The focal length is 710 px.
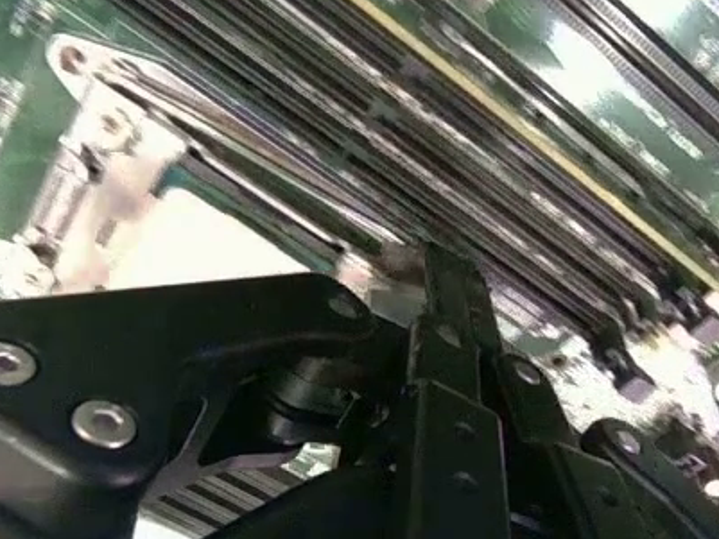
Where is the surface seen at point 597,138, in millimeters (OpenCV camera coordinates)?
(48, -26, 144)

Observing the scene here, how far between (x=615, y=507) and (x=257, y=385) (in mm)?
54

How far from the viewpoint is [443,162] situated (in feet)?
0.490

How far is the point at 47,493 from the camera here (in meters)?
0.067

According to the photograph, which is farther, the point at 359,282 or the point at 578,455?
the point at 359,282

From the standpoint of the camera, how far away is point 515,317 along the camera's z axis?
16.9 centimetres

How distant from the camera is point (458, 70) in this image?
13.9 cm

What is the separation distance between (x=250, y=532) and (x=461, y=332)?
0.063 metres

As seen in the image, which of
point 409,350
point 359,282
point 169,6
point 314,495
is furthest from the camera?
point 359,282

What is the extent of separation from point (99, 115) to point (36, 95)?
16mm

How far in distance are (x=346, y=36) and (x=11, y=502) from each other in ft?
0.333

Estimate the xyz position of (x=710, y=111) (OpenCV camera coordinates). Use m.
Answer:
(0.065, -0.029, 0.130)

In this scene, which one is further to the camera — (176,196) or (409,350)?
(176,196)

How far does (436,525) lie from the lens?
0.072m

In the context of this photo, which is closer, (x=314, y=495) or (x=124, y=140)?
(x=314, y=495)

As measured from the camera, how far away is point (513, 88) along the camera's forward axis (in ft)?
0.461

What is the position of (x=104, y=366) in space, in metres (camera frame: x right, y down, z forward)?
(-0.028, 0.011, 0.079)

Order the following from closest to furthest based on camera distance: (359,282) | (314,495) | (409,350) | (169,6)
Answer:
(314,495)
(409,350)
(169,6)
(359,282)

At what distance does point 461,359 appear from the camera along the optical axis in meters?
0.115

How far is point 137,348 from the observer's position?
0.084 meters

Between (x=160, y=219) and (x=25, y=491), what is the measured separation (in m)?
0.096

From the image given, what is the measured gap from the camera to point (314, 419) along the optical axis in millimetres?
109
